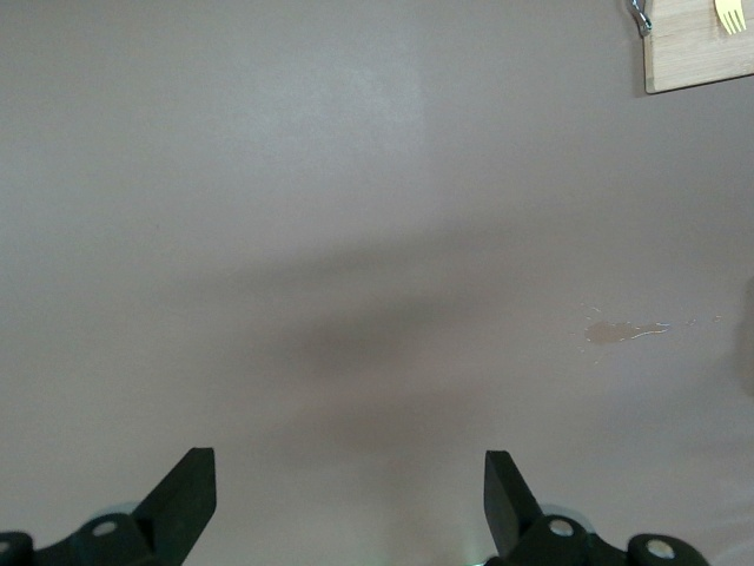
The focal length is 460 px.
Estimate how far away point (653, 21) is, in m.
0.490
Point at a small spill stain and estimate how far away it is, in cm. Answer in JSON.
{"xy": [603, 333], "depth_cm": 58.3}
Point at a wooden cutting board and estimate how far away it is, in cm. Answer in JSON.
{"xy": [689, 52], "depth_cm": 50.1}
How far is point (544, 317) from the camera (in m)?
0.572
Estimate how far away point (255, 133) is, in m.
0.493
